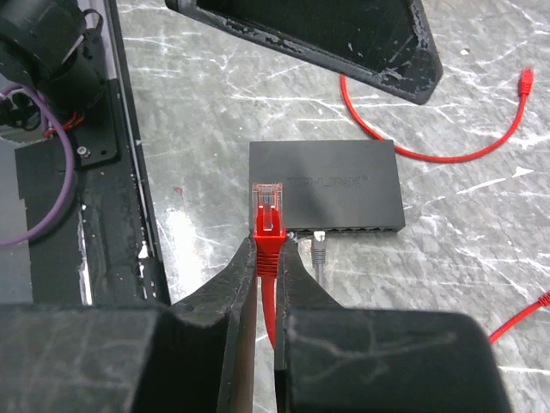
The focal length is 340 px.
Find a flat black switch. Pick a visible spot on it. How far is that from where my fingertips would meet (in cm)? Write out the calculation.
Where the fingertips would meet: at (269, 246), depth ≈ 14.9 cm
Flat black switch: at (331, 177), depth ≈ 35.8 cm
Ahead = object depth - fingertip depth = 35.8 - 14.9 = 20.9 cm
Right of the fingertips ≈ 5.8 cm
Down from the fingertips ≈ -4.7 cm
Distance = sqrt(ahead^2 + right^2 + down^2) = sqrt(20.9^2 + 5.8^2 + (-4.7)^2) = 22.2 cm
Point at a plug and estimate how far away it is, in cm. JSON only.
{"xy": [267, 206], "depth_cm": 13.3}
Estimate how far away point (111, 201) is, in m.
0.372
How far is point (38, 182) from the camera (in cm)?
37.5
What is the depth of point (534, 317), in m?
0.337
